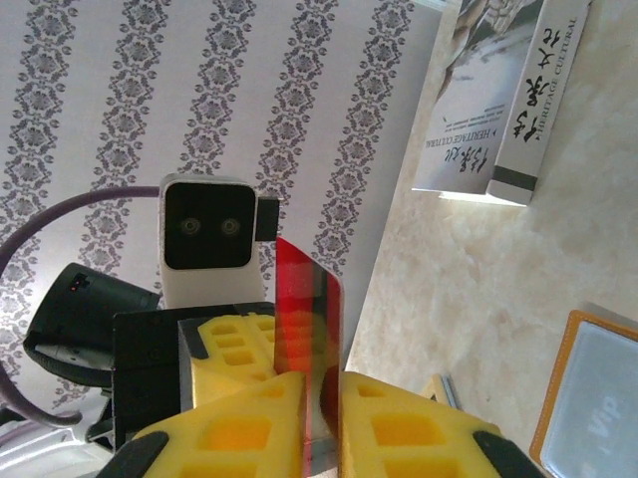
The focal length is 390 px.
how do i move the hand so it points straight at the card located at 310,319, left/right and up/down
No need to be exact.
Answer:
left 0 cm, then up 2 cm
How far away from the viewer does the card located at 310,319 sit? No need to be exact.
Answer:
8 cm
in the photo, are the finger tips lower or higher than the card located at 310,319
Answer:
lower
